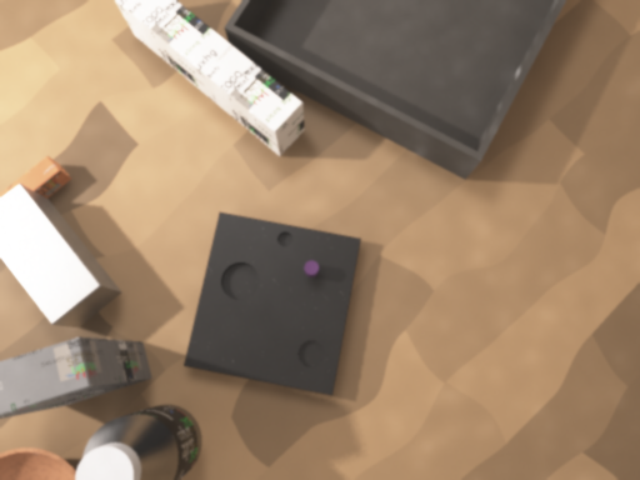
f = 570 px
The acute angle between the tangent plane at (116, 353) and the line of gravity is 0 deg.
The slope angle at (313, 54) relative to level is 0 deg.
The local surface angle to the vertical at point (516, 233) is 90 deg.
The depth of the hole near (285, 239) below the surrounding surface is 4mm.
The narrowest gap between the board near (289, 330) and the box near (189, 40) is 56mm.
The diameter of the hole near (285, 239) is 11mm.
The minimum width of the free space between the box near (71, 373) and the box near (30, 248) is 24mm.
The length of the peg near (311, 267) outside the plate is 15mm.
